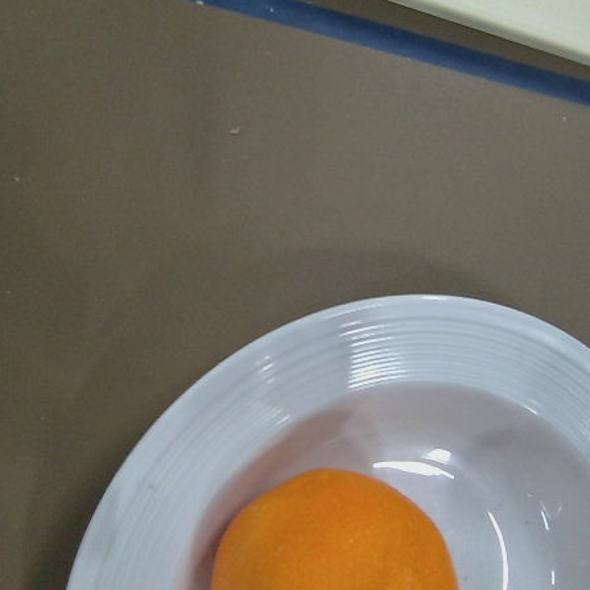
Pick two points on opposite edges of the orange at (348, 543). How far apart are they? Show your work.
Real size: about 7.0 cm
Edges: (219, 543), (445, 543)
Size in the image = 445 - 219 = 226 px
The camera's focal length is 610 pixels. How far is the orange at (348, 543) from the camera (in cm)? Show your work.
Depth = focal length * real size / size in the image = 610 * 7.0 / 226 = 18.9 cm
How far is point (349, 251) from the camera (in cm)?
22.7
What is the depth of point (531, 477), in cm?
22.8
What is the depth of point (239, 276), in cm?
21.7
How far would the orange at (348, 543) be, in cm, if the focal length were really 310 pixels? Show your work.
Depth = focal length * real size / size in the image = 310 * 7.0 / 226 = 9.6 cm
